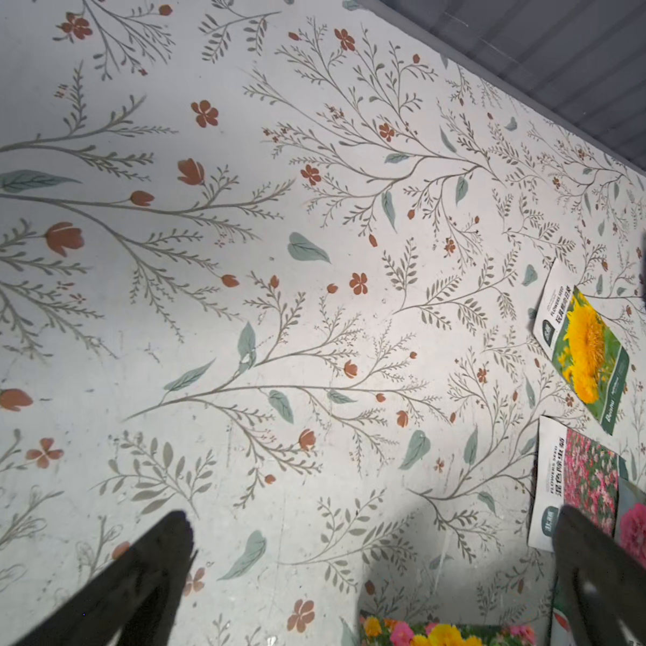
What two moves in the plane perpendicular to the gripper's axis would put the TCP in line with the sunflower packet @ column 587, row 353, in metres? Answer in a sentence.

The alignment correction needed for the sunflower packet @ column 587, row 353 in the end effector's frame is 0.259 m to the right and 0.133 m down.

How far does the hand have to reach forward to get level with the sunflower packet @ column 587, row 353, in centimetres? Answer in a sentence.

Ignoring sideways offset, the sunflower packet @ column 587, row 353 is ahead of the fingertips along the tool axis by 30.1 cm.

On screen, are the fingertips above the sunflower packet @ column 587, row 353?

No.

